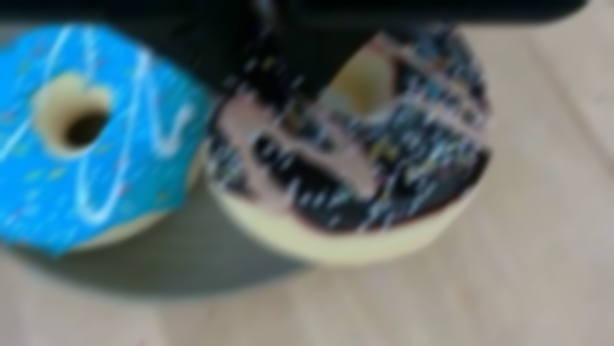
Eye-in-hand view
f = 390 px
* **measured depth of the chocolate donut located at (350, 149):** 8.6 cm
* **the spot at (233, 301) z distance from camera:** 14.9 cm
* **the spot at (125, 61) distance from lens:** 13.7 cm
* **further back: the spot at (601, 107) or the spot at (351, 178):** the spot at (601, 107)
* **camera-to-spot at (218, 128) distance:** 8.4 cm
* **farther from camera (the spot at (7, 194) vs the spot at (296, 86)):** the spot at (7, 194)
